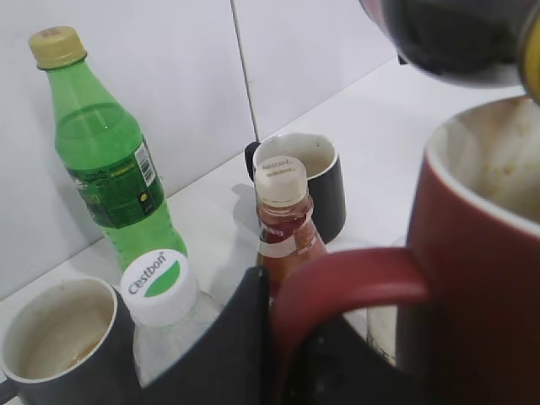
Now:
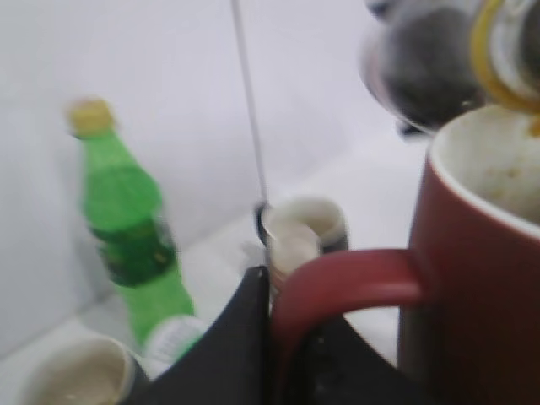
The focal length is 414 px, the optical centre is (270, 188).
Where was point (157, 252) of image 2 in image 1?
[142, 193]
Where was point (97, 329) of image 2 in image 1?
[88, 271]
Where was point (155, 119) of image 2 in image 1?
[135, 53]
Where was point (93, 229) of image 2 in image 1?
[70, 170]
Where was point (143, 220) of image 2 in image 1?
[125, 160]
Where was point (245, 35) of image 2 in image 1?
out of view
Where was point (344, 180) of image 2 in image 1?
[338, 119]
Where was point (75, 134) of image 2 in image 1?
[42, 65]
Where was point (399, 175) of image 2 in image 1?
[395, 113]
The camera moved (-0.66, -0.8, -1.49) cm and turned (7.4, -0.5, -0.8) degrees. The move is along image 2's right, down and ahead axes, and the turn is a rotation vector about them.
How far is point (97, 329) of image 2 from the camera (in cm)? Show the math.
In image 1: (88, 271)
Lens distortion: small
With the camera's turn undone = (88, 271) rotated by (-7.4, 0.5, 0.8) degrees = (84, 325)
Parallax in x = 84 - 97 = -13 px
Pixels from centre = 84 - 270 = -186 px
Depth = (focal length * move right - pixels from centre * move ahead) / parallax = (414 * (-0.66) - (-186) * (-1.49)) / (-13) = (-273.24 - 277.14) / (-13) = -550.38 / (-13) = 42.3 cm
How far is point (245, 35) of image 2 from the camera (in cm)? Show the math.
In image 1: out of view, so can't triangulate
Estimated depth ≈ 48.8 cm
